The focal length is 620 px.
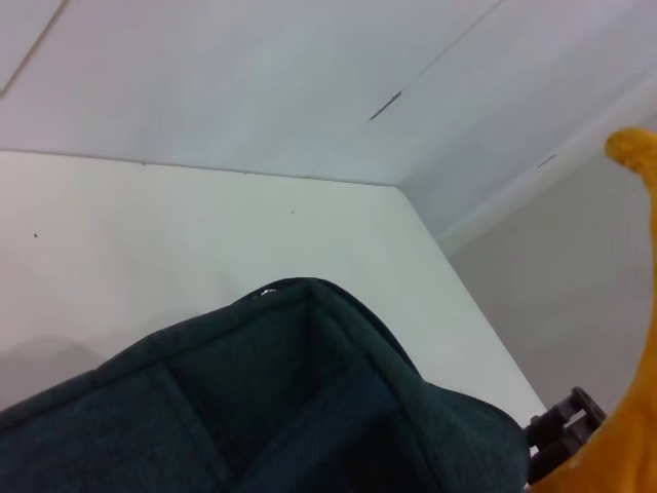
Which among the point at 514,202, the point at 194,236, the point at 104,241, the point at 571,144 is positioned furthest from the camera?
the point at 514,202

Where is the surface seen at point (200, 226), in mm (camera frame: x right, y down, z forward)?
(-100, -19, 517)

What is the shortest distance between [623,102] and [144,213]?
941mm

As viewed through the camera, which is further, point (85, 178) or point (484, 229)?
point (484, 229)

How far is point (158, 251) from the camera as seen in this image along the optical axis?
462mm

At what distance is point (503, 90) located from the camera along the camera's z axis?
2.513 ft

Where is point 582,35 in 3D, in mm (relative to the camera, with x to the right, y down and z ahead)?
(302, -248, 731)

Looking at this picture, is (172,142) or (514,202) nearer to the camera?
(172,142)

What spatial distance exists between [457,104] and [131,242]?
439 millimetres

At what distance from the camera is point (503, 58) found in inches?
26.70

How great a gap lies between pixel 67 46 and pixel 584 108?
2.847 ft

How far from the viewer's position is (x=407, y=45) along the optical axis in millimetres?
550

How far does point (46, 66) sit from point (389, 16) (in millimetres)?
260

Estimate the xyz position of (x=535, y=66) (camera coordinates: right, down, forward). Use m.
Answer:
(0.252, -0.216, 0.745)

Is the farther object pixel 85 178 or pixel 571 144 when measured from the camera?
pixel 571 144

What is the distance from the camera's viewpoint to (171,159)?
1.731ft

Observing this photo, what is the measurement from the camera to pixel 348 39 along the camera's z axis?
0.50 m

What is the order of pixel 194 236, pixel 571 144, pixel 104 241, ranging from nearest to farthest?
pixel 104 241, pixel 194 236, pixel 571 144

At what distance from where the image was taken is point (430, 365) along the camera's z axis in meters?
0.68

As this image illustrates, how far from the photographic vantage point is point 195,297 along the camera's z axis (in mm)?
462

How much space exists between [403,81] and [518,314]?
41.71 inches

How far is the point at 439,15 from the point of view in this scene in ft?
1.75

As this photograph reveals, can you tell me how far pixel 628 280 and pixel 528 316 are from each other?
0.777ft
